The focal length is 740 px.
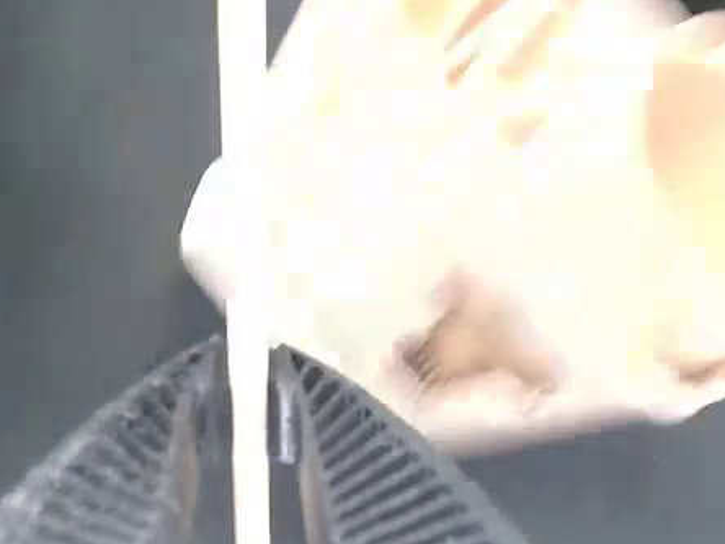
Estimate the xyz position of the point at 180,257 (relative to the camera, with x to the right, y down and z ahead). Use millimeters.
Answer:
(-76, -6, 303)

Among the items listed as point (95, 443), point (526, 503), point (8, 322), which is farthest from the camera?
point (526, 503)

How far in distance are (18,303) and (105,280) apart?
0.033m

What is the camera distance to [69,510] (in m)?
0.088

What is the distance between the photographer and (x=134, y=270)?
293mm

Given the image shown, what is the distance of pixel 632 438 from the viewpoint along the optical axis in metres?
0.367

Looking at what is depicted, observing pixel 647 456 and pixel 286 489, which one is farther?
pixel 647 456

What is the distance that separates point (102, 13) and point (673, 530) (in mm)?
351

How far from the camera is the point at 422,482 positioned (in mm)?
99

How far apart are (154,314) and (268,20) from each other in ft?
0.516

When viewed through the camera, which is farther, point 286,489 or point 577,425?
point 577,425

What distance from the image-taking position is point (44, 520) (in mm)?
86

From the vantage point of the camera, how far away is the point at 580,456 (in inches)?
13.88

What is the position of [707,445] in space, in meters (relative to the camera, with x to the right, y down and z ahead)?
(0.170, 0.086, 0.384)

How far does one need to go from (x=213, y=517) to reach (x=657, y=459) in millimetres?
216

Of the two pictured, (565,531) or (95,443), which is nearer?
(95,443)

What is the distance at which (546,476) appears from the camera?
34.2 centimetres

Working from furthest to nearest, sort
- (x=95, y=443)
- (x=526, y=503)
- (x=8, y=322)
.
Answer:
1. (x=526, y=503)
2. (x=8, y=322)
3. (x=95, y=443)

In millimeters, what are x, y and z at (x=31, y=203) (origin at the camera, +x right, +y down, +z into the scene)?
(-130, -27, 283)

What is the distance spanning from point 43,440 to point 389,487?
0.673 feet

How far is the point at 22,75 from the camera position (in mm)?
295

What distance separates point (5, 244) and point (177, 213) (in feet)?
0.224

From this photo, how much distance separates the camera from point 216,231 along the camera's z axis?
31.0cm
